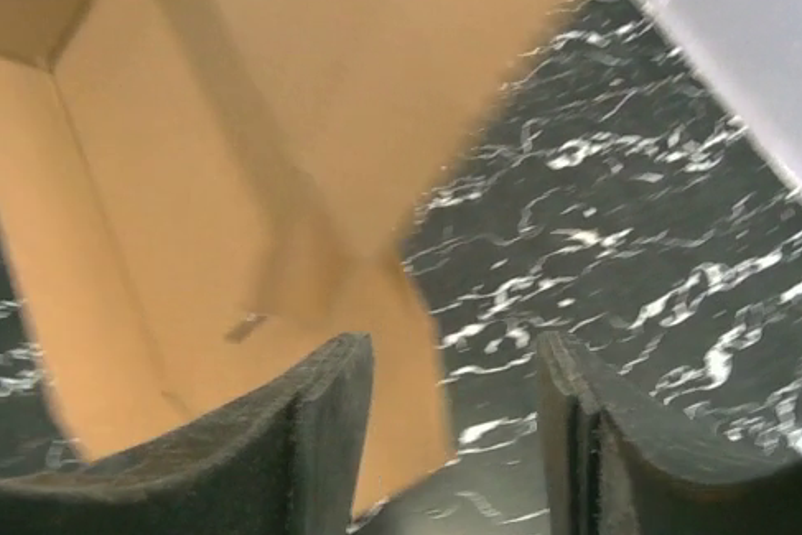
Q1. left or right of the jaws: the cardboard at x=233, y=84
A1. left

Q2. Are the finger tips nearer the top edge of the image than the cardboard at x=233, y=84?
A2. no

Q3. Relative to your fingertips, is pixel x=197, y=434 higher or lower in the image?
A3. lower

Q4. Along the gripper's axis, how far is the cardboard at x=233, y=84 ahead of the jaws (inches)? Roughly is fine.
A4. around 9 in

